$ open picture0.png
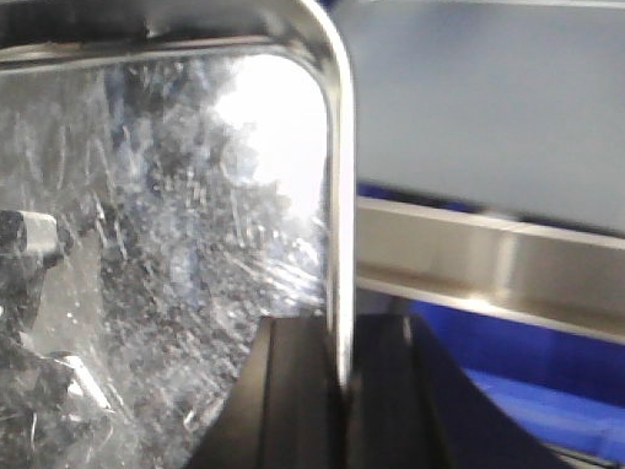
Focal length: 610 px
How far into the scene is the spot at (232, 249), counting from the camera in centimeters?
About 12.6 centimeters.
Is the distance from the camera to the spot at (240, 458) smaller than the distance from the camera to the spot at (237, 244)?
Yep.
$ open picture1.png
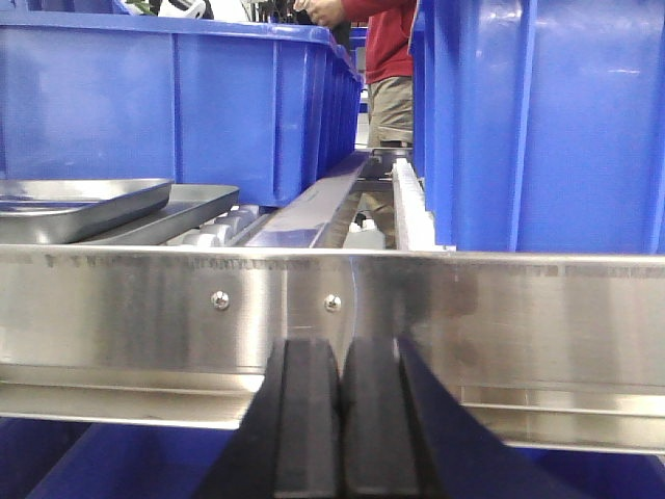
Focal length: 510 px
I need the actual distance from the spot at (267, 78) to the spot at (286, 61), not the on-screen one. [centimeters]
About 2.4 centimeters.
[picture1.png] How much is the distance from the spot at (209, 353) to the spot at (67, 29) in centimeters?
About 38.5 centimeters.
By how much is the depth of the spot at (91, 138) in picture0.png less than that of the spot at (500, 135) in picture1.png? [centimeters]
13.0 centimeters.
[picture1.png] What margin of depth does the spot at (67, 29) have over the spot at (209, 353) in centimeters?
About 22.4 centimeters.
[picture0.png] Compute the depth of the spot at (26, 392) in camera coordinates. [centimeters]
About 14.3 centimeters.
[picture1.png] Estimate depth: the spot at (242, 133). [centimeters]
About 50.4 centimeters.
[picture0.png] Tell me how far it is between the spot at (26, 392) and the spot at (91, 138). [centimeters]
About 6.0 centimeters.
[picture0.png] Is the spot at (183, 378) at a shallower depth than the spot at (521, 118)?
Yep.
